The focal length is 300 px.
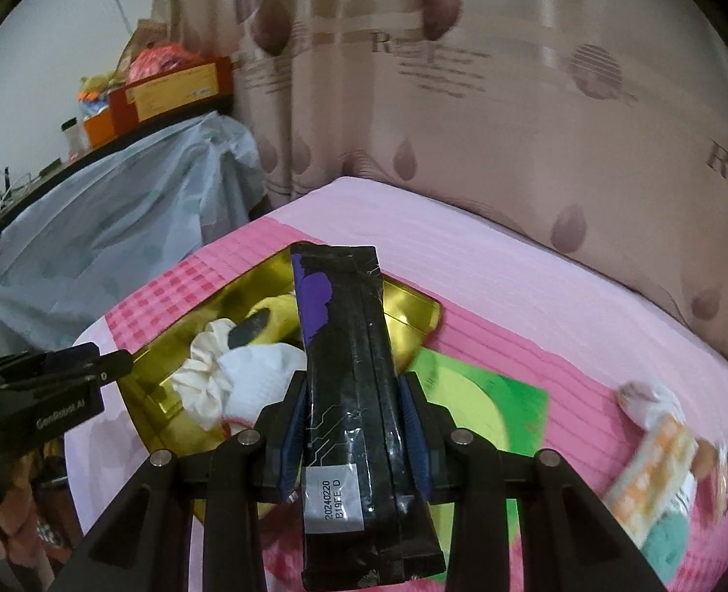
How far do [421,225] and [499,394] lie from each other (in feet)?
1.031

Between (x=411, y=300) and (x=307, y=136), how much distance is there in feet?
1.322

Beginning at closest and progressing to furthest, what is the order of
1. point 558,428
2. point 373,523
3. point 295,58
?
point 373,523 → point 558,428 → point 295,58

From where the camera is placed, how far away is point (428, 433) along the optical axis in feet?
0.262

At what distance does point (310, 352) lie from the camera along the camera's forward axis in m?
0.118

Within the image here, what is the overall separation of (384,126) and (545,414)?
497 millimetres

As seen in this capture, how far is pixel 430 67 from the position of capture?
32.1cm

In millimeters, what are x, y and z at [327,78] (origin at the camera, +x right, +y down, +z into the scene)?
(-62, -388, 434)

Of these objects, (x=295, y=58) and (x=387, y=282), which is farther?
(x=295, y=58)

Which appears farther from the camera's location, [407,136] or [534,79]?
[407,136]

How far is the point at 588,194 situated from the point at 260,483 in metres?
0.445

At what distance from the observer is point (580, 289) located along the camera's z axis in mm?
328

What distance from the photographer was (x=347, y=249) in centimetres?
16.3

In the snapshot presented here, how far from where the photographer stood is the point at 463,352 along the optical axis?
0.265 meters

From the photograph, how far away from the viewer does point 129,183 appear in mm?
539

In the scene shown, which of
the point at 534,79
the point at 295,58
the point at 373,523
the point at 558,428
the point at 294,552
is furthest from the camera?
the point at 295,58

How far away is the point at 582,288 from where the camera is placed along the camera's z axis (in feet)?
1.075

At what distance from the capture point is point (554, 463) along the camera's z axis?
0.203 feet

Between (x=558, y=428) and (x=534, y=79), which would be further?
(x=534, y=79)

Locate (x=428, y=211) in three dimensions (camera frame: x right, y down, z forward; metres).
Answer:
(0.103, -0.134, 0.460)

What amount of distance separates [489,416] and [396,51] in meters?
0.515

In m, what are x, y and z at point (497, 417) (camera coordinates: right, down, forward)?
(0.077, 0.069, 0.150)

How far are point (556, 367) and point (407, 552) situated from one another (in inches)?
9.93
